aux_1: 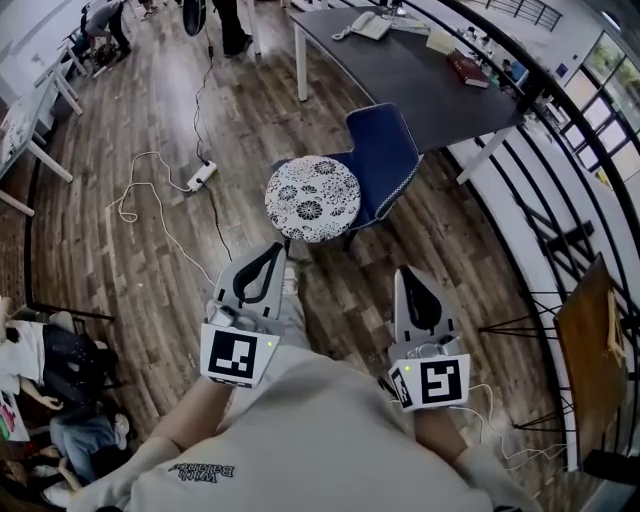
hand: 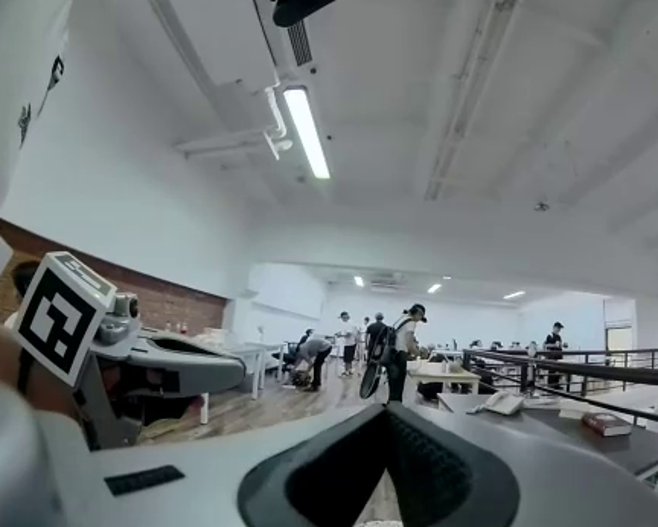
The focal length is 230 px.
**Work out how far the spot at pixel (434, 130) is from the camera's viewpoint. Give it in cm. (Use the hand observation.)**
That's 228 cm.

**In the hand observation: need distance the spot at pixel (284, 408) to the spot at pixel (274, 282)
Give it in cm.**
Around 281 cm.

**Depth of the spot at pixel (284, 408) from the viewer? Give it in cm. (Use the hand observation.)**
Estimated at 280 cm.

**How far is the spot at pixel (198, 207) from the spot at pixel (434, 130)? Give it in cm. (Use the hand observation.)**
Approximately 299 cm.

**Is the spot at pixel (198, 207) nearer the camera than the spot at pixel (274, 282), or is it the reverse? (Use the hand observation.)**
It's the spot at pixel (198, 207).

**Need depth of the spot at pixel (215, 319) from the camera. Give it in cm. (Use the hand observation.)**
348 cm or so.

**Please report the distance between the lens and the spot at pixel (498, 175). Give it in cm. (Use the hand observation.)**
It's 280 cm away.

